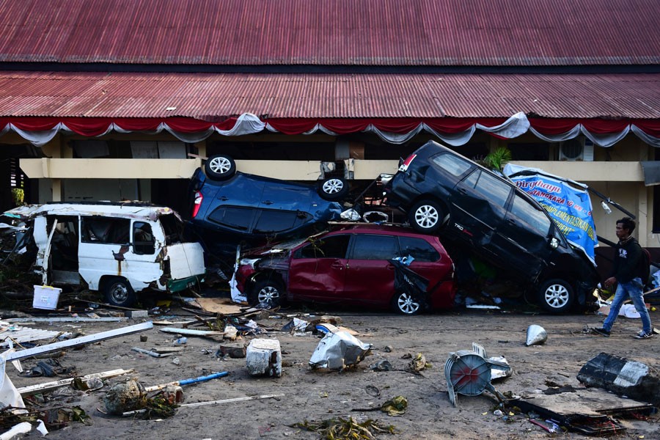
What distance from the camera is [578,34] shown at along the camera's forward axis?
1988 centimetres

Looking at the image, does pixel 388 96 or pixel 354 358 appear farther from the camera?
pixel 388 96

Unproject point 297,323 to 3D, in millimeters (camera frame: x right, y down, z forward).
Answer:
(-515, 1637, 9969)

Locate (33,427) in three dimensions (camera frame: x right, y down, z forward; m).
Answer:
(-2.59, 1.81, 5.52)

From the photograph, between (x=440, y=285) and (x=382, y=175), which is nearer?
(x=440, y=285)

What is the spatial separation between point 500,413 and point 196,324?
583 cm

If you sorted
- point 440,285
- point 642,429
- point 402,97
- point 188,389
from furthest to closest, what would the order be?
point 402,97 > point 440,285 > point 188,389 > point 642,429

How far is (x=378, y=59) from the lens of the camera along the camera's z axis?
19.1 meters

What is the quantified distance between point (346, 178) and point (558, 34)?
9.92 metres

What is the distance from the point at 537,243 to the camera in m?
11.7

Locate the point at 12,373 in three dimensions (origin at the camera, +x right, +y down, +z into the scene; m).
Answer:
(-3.71, 1.80, 7.39)

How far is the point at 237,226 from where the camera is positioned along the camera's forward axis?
42.4ft

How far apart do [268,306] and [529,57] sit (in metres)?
12.2

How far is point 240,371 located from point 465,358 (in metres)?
2.69

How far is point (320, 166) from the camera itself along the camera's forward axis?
14.8m

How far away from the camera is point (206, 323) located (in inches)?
402

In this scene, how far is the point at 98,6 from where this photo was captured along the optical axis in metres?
21.1

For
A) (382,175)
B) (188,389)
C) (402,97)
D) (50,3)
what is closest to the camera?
(188,389)

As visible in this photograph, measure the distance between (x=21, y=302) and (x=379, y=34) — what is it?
1329cm

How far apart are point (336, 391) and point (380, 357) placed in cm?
152

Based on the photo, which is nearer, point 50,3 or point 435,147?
point 435,147

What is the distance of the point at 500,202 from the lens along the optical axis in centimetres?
1182

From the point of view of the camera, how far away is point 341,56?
1914 cm
